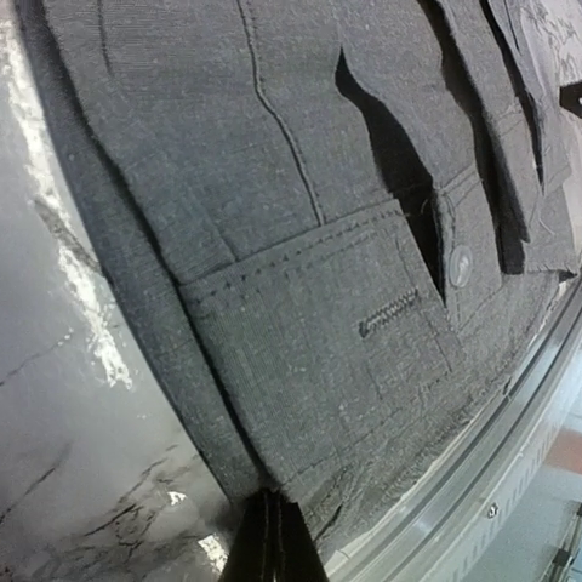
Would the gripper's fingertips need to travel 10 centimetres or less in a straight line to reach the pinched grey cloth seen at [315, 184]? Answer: Yep
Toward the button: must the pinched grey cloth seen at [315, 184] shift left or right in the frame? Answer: right
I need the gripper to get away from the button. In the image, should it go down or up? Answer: down
